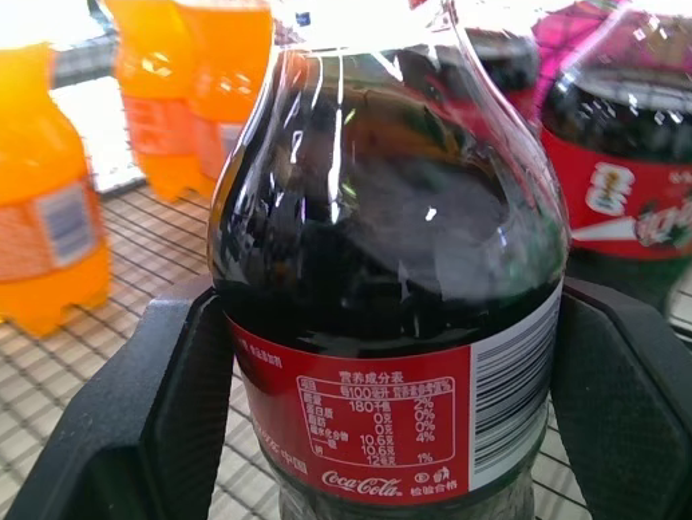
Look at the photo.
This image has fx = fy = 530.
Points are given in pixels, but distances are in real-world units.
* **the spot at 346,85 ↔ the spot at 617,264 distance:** 5 in.
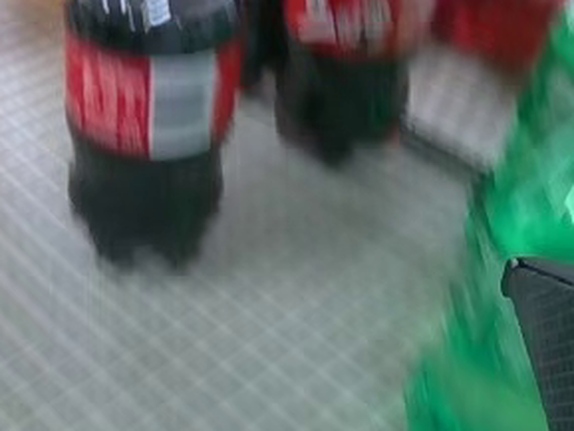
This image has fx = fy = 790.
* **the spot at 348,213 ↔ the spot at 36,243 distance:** 6 in.
